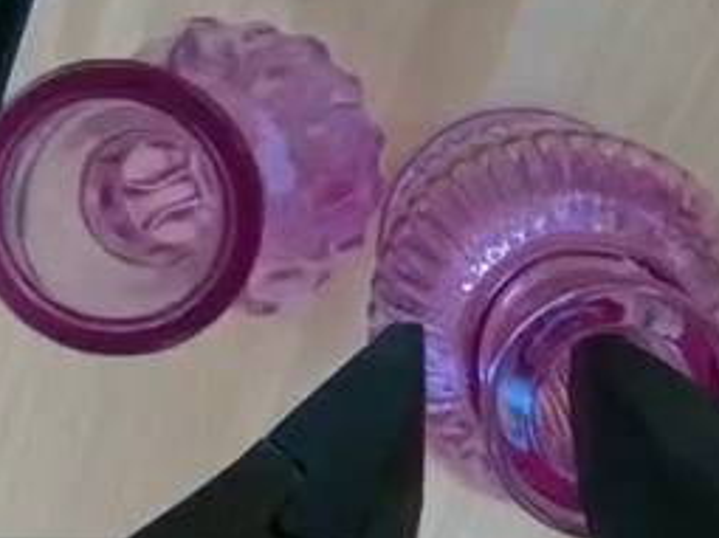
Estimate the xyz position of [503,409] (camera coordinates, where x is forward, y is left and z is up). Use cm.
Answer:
(10.6, -1.7, -1.6)

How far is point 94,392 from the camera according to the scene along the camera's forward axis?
238 mm

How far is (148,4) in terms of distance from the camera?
0.716 feet

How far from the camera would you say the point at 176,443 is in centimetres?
23.9

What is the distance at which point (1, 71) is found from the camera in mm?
243

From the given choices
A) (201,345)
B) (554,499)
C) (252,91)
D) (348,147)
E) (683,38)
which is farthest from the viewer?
(201,345)

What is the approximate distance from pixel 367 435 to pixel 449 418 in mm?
40

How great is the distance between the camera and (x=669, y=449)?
0.244 ft

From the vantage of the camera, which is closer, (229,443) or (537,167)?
(537,167)

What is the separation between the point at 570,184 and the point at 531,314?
0.024 meters

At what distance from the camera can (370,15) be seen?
8.48 inches

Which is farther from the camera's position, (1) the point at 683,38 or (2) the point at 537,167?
(1) the point at 683,38

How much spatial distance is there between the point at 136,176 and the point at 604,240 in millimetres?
59

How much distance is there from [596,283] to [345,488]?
54 mm

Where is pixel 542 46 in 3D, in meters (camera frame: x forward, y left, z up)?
(0.214, -0.044, 0.054)

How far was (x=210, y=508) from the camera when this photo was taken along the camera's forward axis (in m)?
0.066

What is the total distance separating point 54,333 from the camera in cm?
11.7
